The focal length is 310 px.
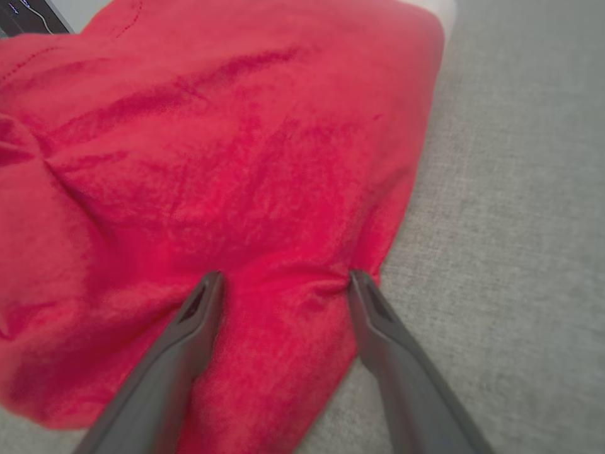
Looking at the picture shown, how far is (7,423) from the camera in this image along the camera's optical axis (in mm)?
97

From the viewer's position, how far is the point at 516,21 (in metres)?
0.137

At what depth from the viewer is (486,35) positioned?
138 millimetres

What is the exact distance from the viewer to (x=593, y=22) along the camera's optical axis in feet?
0.410

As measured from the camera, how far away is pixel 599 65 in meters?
0.111

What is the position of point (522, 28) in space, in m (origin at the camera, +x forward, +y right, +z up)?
(0.134, 0.088, 0.080)

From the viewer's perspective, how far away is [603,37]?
0.118m

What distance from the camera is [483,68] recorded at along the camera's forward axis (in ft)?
0.424

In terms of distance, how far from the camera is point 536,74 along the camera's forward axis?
118mm

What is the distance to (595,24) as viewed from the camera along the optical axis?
124mm
